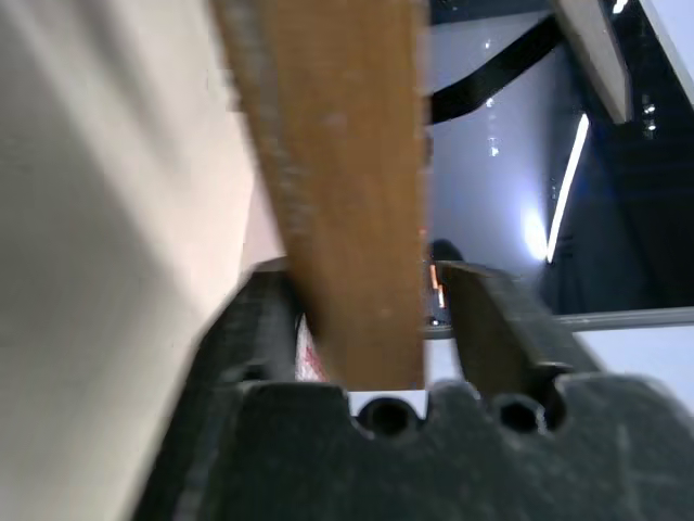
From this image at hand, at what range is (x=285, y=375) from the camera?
7.9cm

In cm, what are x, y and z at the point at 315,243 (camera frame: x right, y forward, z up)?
(-0.5, 8.0, 0.3)

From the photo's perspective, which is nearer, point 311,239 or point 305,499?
point 305,499

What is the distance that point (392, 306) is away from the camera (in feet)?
0.288

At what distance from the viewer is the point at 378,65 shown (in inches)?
2.69

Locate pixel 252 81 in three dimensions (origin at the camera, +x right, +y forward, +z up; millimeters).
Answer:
(-16, 76, 32)

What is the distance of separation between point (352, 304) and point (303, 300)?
0.010m

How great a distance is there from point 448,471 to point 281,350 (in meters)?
0.035

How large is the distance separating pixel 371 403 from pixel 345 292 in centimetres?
2.4

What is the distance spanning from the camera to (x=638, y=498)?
0.169ft

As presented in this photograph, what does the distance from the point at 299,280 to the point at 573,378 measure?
0.168 feet

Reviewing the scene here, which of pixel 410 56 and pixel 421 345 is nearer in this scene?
pixel 410 56

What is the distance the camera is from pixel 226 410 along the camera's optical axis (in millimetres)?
64

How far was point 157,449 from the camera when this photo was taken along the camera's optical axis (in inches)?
2.44

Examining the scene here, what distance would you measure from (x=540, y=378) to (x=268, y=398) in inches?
1.84

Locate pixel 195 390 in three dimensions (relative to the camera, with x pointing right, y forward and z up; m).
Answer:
(-0.024, 0.070, -0.021)

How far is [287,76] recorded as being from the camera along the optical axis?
0.240ft

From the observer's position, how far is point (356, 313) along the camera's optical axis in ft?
0.292

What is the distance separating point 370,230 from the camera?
0.080 metres

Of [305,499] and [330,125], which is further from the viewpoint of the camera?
[330,125]

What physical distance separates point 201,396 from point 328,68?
0.057 metres
